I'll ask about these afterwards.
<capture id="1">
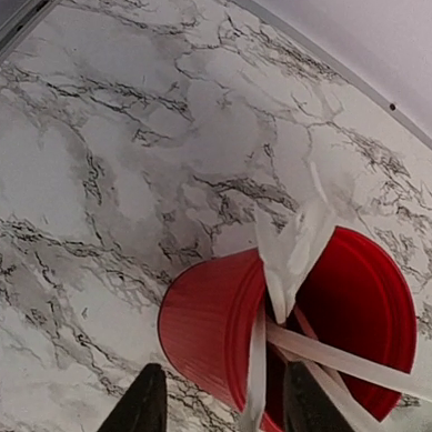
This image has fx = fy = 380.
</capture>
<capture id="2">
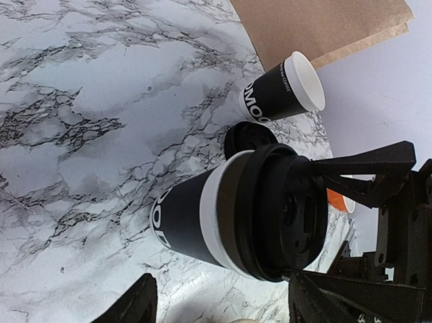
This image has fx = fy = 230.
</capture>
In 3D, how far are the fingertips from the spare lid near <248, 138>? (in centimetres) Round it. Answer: 22 centimetres
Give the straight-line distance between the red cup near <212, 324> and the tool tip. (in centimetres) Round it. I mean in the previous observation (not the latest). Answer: 8 centimetres
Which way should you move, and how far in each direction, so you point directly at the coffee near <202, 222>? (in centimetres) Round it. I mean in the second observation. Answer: 1 centimetre to the left and 0 centimetres up
